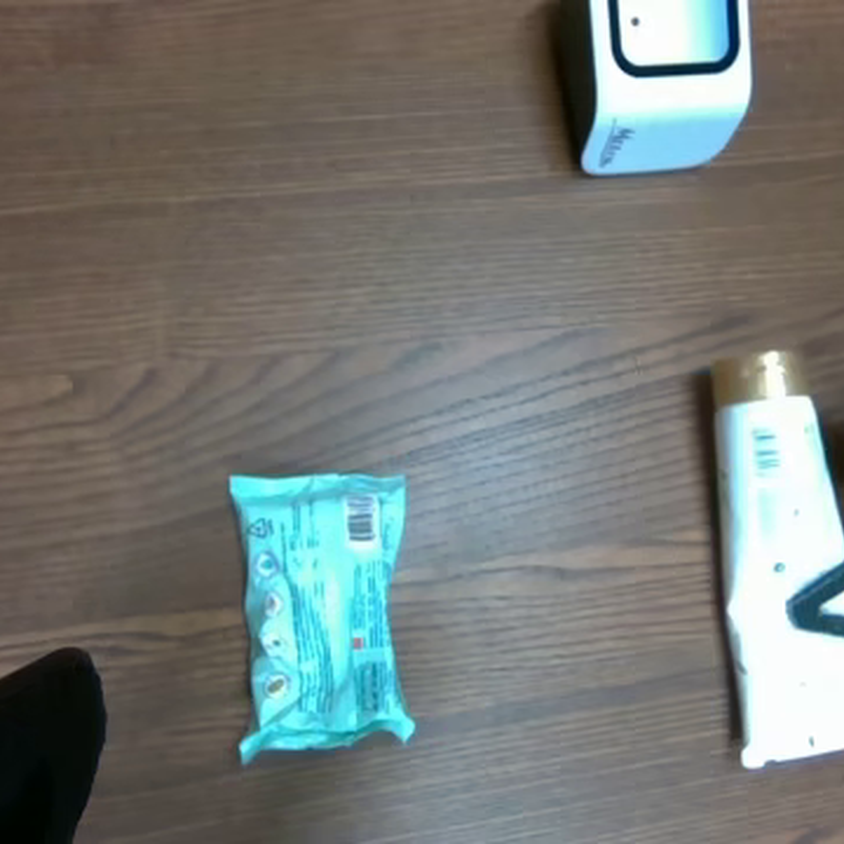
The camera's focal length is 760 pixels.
Along where the gripper points, the separation between its tips and the packet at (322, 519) is 0.239 m.
Horizontally, the packet is offset from the gripper to the left.
